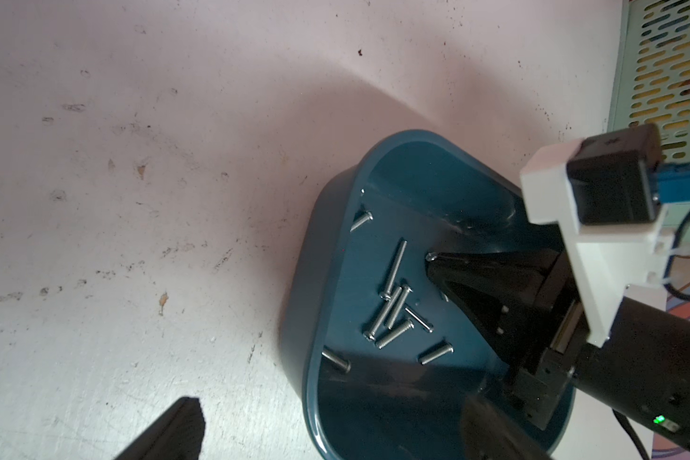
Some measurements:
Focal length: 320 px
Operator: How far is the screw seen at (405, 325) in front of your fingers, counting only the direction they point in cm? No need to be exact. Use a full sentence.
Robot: The forward distance from the fingertips along the tool axis to the screw seen at (405, 325) is 12 centimeters.
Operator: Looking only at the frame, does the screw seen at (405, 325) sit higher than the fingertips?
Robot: Yes.
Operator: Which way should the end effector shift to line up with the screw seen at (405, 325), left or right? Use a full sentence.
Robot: With the gripper as reference, the screw seen at (405, 325) sits to the right.
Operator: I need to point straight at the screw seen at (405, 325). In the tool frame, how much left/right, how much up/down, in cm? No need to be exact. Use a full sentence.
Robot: Aligning the claw with the screw seen at (405, 325) in gripper coordinates takes 6 centimeters to the right and 7 centimeters down.
